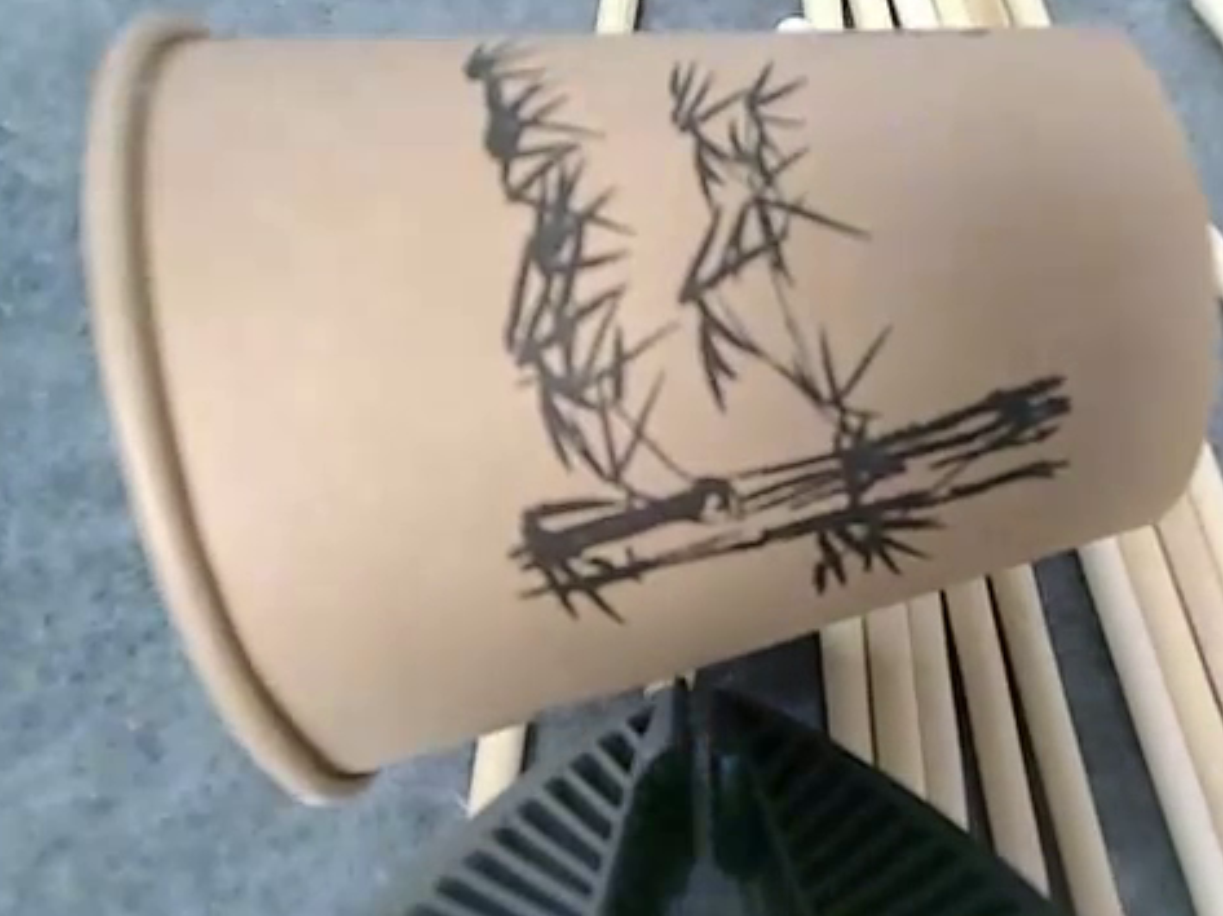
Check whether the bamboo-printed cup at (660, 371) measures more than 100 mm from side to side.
no

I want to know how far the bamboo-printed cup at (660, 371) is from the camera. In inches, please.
3.0 in.

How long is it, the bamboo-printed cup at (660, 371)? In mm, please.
I'd put the bamboo-printed cup at (660, 371) at 81 mm.

